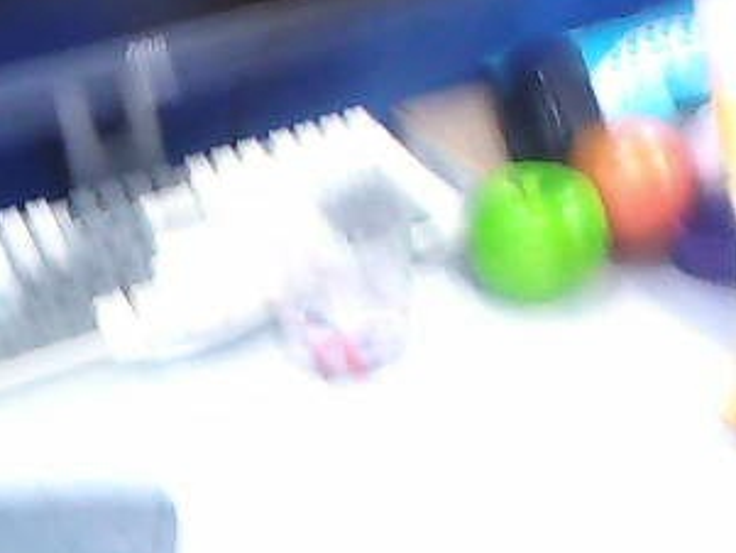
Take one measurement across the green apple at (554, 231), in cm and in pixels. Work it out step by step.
Physical size ≈ 7.7 cm
Opposite edges: (470, 231), (607, 231)
Size in the image = 607 − 470 = 137 px
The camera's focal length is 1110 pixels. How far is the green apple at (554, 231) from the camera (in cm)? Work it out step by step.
Depth = focal length × physical size ÷ size in the image = 1110 × 7.7 ÷ 137 = 62.4 cm
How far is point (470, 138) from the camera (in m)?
0.82
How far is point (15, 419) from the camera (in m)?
0.62
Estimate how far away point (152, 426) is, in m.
0.60
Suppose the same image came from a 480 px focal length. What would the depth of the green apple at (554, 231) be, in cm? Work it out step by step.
Depth = focal length × physical size ÷ size in the image = 480 × 7.7 ÷ 137 = 27.0 cm
